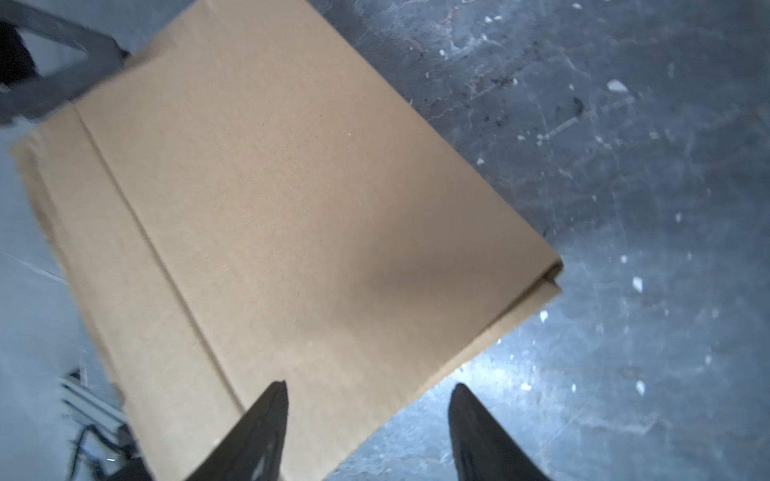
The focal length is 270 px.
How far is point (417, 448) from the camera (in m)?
0.218
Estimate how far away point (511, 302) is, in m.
0.123
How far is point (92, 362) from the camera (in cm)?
45.6
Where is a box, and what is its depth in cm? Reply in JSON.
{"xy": [270, 209], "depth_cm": 14.6}
